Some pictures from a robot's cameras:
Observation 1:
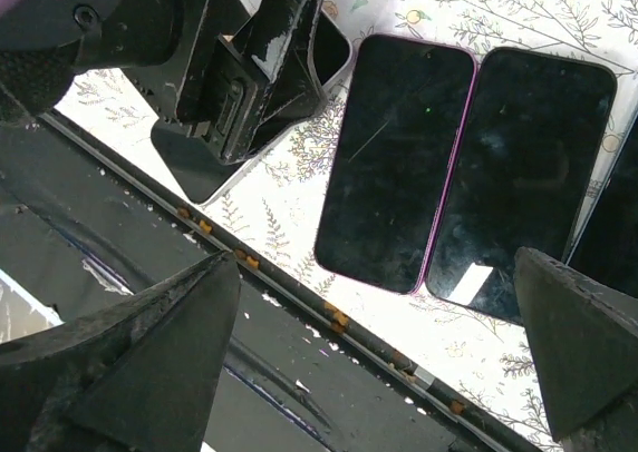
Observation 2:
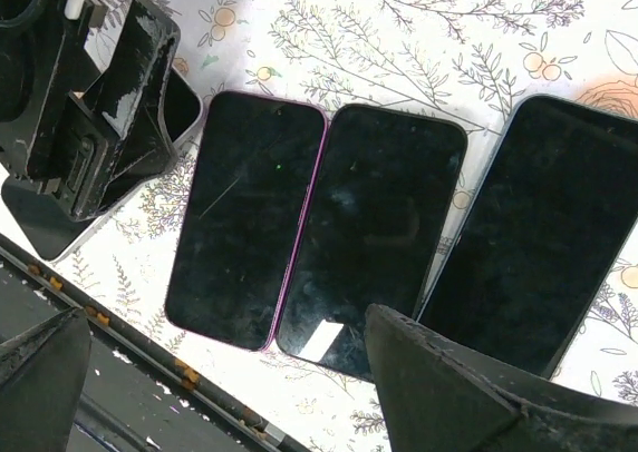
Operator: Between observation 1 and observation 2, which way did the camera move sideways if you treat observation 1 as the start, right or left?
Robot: Right
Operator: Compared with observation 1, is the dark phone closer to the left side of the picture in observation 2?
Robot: Yes
